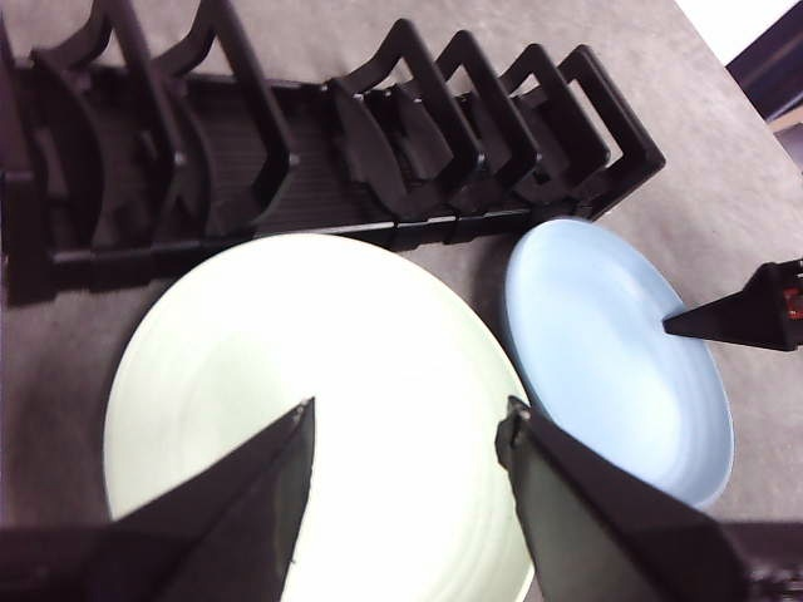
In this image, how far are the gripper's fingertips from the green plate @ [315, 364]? About 153 millimetres.
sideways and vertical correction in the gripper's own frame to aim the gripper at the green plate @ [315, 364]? Left by 47 millimetres, down by 54 millimetres.
